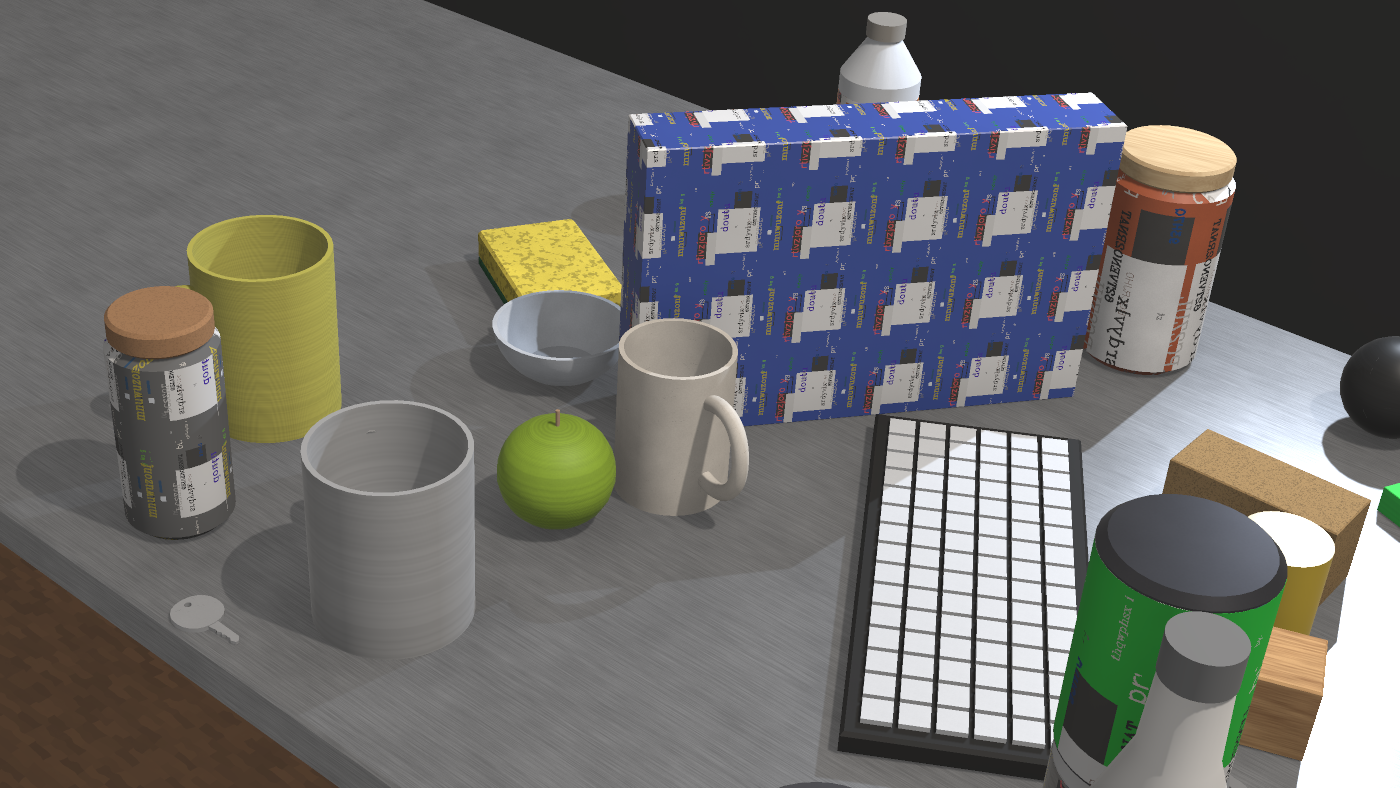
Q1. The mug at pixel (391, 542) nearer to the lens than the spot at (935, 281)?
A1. Yes

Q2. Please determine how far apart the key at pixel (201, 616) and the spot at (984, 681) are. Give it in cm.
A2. 41.4 centimeters

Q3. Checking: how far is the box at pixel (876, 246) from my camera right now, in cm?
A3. 111.5 centimeters

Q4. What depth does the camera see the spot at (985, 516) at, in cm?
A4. 106.9 centimeters

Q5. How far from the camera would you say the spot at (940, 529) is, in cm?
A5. 105.5 centimeters

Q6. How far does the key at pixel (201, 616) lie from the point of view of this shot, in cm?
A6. 97.1 centimeters

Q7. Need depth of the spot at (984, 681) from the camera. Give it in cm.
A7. 94.3 centimeters

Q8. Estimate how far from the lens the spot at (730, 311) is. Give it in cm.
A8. 111.4 centimeters

